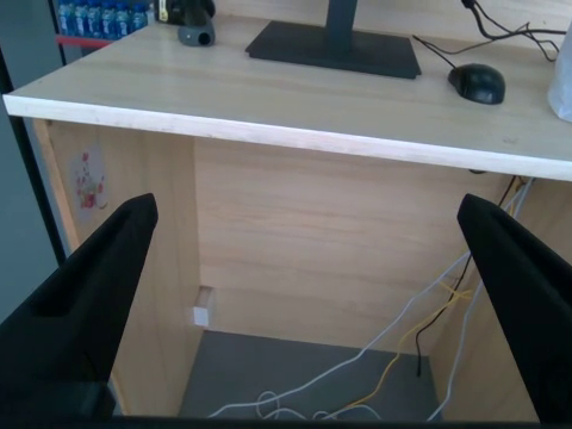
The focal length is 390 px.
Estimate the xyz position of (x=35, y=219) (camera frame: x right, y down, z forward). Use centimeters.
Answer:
(-107.3, 2.4, 163.4)

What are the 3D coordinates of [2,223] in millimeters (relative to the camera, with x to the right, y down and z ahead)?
(-1203, 38, 1619)

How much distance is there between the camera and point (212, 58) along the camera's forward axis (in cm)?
48.7

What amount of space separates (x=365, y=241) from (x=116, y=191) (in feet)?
2.144

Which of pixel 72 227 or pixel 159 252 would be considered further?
pixel 159 252

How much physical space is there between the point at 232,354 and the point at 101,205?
84.4 cm

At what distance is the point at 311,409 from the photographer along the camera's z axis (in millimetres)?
1102

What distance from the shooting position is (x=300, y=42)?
55.9 centimetres

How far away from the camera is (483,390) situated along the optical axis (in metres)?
0.932

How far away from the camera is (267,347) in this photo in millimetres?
1219

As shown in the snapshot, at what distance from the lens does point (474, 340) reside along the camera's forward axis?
988 millimetres

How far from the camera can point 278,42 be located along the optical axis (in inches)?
21.53

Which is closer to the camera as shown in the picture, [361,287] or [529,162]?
[529,162]

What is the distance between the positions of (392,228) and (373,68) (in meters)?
0.538

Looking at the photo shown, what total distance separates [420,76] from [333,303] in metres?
0.772

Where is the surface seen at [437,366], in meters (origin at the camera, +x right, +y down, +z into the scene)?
(0.456, 0.459, 1.164)

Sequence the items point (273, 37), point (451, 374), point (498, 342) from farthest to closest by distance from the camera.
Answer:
1. point (451, 374)
2. point (498, 342)
3. point (273, 37)

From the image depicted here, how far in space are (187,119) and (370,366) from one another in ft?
3.534

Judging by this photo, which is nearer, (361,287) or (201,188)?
(201,188)

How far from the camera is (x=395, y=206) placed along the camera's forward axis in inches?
36.65

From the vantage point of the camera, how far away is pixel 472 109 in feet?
1.415

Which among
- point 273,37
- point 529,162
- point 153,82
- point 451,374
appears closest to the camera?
point 529,162

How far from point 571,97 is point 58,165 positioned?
0.541 m
